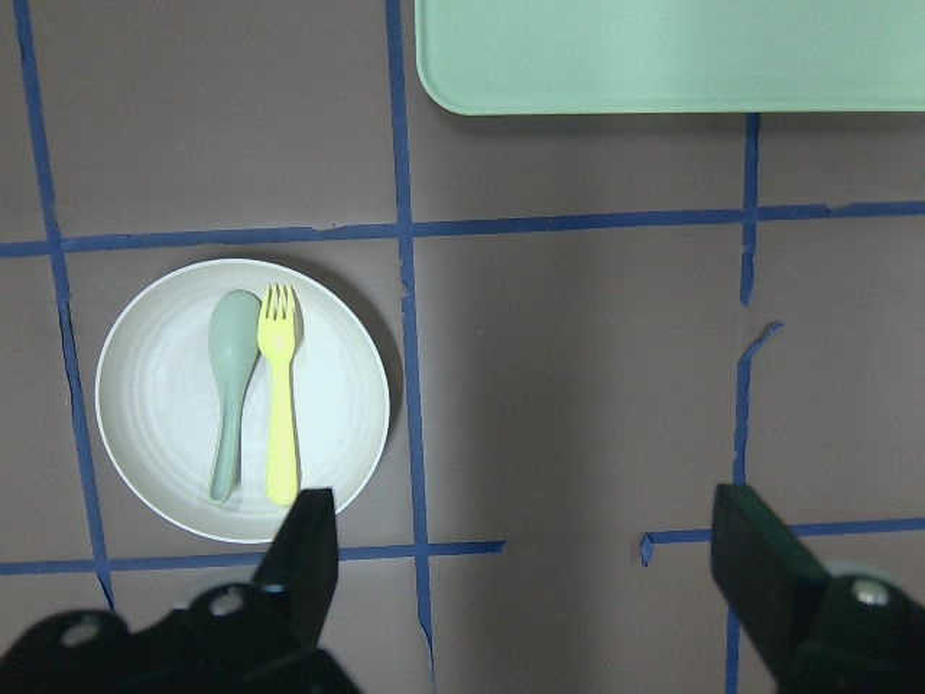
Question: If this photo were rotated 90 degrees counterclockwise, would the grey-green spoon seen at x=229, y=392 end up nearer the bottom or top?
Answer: bottom

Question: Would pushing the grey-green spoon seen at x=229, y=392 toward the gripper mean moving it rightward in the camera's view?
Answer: yes

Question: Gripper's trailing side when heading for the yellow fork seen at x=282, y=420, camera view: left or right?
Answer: right

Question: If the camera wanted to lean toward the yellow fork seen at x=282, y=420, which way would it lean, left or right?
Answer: left

